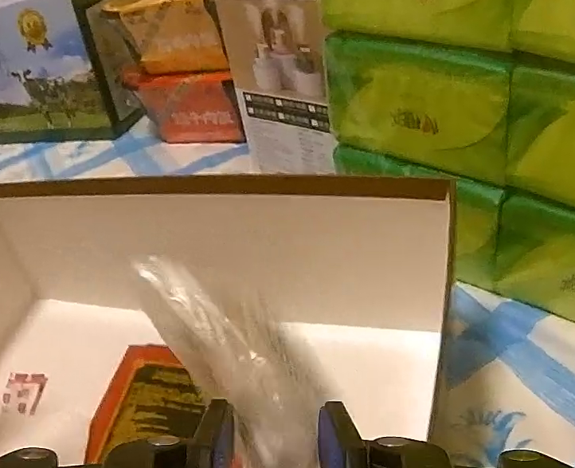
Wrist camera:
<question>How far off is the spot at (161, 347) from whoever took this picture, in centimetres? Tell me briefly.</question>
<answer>Roughly 40.0 centimeters.</answer>
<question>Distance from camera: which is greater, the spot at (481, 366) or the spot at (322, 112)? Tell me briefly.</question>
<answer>Probably the spot at (322, 112).</answer>
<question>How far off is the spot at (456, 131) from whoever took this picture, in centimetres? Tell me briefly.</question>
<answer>Roughly 35.0 centimeters.</answer>
